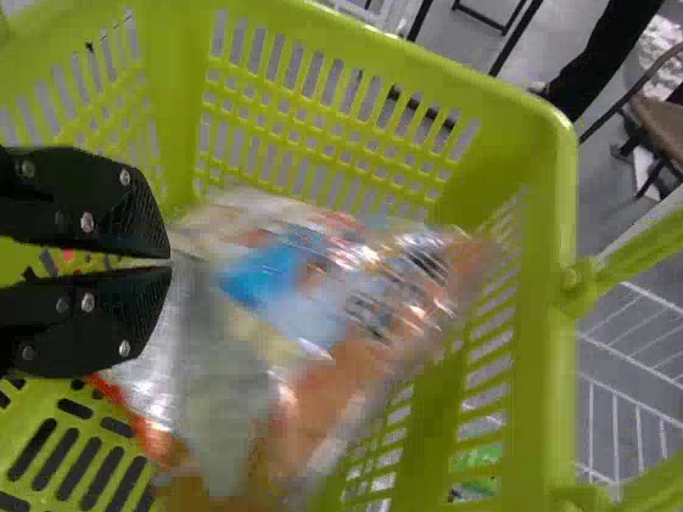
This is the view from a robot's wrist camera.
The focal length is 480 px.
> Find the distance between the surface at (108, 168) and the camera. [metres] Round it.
The surface at (108, 168) sits about 0.13 metres away.
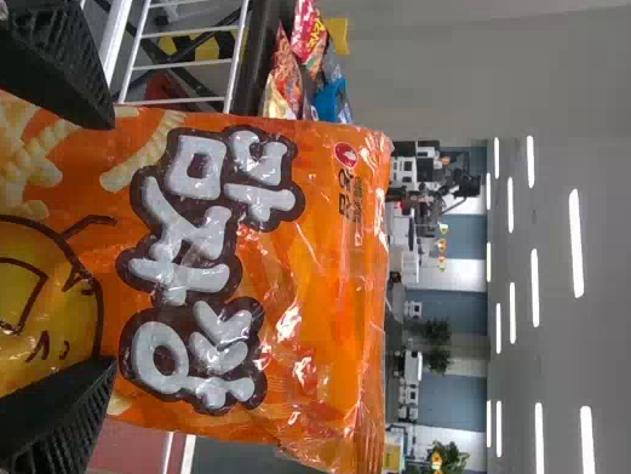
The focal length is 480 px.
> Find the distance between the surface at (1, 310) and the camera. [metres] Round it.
The surface at (1, 310) sits about 0.17 metres away.
